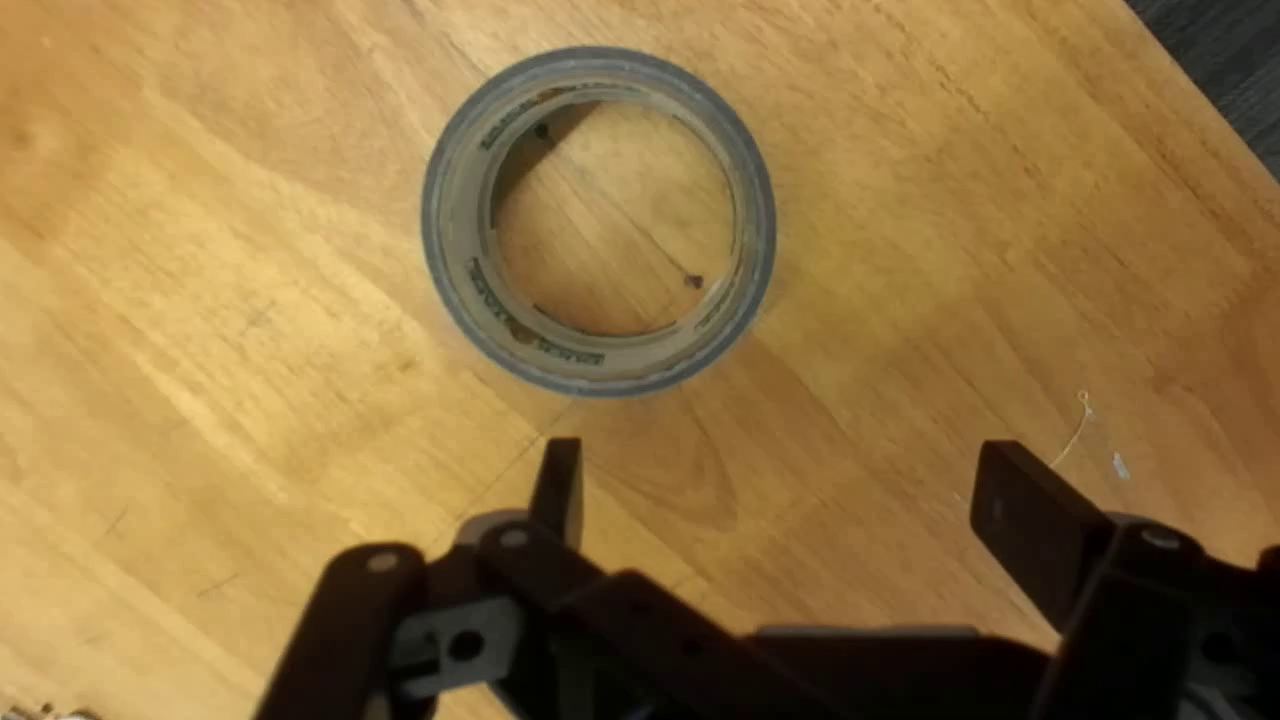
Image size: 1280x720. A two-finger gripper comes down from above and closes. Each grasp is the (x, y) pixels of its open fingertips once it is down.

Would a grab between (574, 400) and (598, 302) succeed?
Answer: Yes

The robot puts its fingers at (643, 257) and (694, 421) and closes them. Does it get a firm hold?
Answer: Yes

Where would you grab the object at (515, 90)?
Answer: [[651, 291], [710, 380]]

